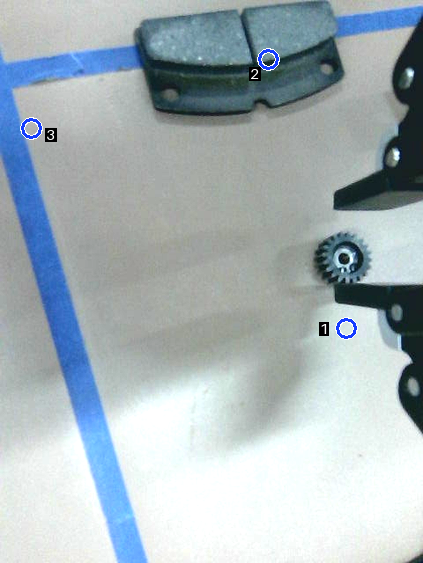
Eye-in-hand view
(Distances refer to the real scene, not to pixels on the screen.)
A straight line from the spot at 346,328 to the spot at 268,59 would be 0.118 metres long.
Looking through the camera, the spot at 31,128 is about 0.156 metres away.
